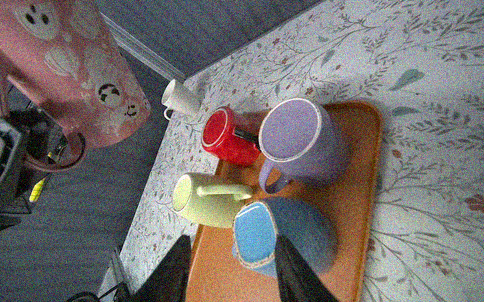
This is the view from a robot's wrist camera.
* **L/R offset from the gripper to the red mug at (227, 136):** 0.6 cm to the left
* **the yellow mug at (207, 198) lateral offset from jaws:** 3.7 cm to the left
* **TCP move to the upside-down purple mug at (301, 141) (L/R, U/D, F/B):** 7.0 cm to the right, 1.6 cm up, 9.2 cm forward
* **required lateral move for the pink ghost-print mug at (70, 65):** left
